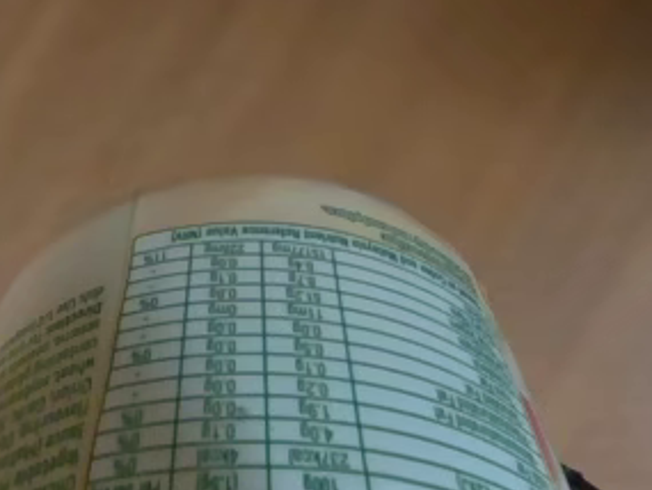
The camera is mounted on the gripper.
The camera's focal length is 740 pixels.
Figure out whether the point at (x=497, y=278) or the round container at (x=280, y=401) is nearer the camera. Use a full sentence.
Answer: When the round container at (x=280, y=401) and the point at (x=497, y=278) are compared by distance to the camera, the closer is the round container at (x=280, y=401).
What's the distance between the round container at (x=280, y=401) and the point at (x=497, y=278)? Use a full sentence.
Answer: The 3D distance between the round container at (x=280, y=401) and the point at (x=497, y=278) comes to 226mm.
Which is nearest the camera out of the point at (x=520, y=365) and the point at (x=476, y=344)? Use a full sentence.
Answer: Of the point at (x=520, y=365) and the point at (x=476, y=344), the one in front from the camera's view is the point at (x=476, y=344).
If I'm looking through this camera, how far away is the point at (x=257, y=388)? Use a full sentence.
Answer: The point at (x=257, y=388) has a depth from the camera of 63mm.
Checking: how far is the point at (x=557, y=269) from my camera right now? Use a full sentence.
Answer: Along the camera's viewing axis, the point at (x=557, y=269) is 277mm out.
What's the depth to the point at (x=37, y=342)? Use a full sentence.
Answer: The depth of the point at (x=37, y=342) is 74mm.
